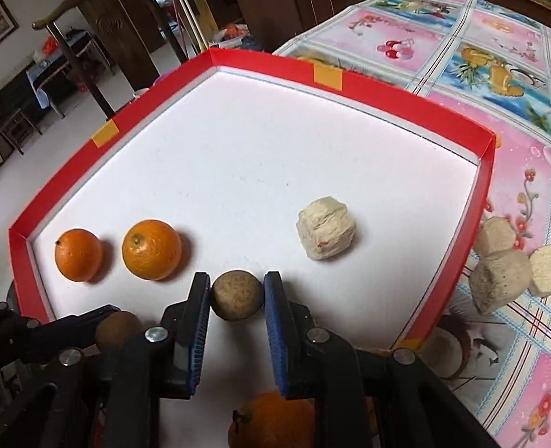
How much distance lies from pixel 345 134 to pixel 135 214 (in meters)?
0.151

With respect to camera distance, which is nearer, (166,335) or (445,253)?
(166,335)

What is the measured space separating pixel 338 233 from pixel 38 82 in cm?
377.4

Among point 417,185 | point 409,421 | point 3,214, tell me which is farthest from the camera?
point 3,214

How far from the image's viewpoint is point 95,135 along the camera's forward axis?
0.198 m

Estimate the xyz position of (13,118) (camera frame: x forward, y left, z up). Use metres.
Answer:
(2.305, 3.309, 1.344)

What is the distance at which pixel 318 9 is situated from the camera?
3.580ft

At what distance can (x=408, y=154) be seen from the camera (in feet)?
0.528

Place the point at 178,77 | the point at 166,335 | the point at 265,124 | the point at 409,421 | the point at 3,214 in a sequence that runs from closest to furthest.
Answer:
1. the point at 409,421
2. the point at 166,335
3. the point at 265,124
4. the point at 178,77
5. the point at 3,214

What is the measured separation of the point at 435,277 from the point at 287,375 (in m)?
0.088

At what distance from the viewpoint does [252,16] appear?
129.9cm

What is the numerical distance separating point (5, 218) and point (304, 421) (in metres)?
2.911

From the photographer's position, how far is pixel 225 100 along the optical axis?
226 mm

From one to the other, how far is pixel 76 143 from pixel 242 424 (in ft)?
8.924

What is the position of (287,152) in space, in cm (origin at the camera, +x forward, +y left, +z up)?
(17.9, -0.8, 4.5)

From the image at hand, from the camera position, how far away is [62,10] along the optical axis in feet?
1.805

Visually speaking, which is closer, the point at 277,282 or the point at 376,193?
the point at 277,282

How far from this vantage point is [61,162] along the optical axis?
1.922 metres

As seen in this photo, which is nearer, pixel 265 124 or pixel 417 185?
pixel 417 185

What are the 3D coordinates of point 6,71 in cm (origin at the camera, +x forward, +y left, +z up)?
(234.8, 393.8, 229.3)

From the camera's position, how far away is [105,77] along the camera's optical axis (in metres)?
2.829

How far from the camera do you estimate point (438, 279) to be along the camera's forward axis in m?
0.116

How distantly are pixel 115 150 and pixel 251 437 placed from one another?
24.0 centimetres
